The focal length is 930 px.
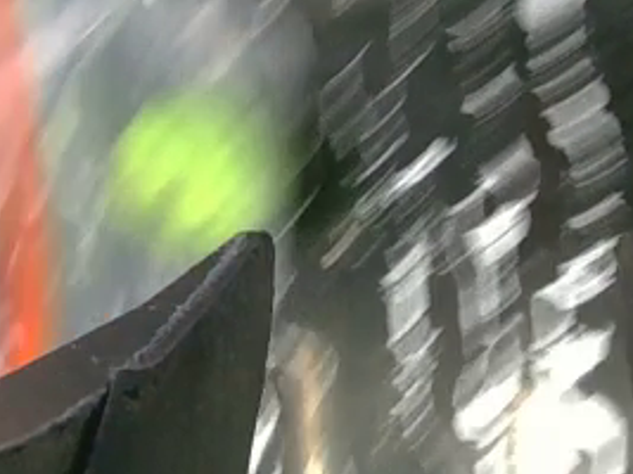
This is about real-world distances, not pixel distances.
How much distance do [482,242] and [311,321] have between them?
9.7cm

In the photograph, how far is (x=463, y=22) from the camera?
0.411 m

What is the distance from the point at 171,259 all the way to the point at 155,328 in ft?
1.308

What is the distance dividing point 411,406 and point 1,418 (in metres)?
0.354

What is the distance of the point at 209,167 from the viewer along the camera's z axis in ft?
1.609

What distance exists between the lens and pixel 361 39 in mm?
440

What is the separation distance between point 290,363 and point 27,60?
25.2cm

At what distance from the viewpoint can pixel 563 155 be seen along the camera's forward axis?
0.385 m

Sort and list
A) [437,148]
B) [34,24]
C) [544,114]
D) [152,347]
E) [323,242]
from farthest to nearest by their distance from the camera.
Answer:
[34,24] > [323,242] > [437,148] > [544,114] > [152,347]

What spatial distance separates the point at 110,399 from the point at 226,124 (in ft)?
1.326

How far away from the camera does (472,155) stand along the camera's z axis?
40.8cm

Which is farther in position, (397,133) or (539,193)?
(397,133)

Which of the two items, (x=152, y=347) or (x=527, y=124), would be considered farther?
(x=527, y=124)

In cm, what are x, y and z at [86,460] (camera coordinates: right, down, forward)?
(-1.8, 1.8, 8.0)

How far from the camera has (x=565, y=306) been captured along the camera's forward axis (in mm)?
385

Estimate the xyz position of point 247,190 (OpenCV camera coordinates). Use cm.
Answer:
(-3.3, -2.4, 47.7)

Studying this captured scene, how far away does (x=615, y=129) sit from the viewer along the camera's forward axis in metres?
0.372

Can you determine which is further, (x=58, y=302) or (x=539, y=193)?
(x=58, y=302)

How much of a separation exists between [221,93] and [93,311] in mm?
141

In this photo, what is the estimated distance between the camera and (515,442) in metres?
0.398

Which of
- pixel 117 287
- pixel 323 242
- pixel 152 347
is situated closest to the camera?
pixel 152 347

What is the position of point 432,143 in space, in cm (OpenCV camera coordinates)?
(5.3, -4.3, 42.0)

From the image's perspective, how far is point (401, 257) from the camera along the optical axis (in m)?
0.429
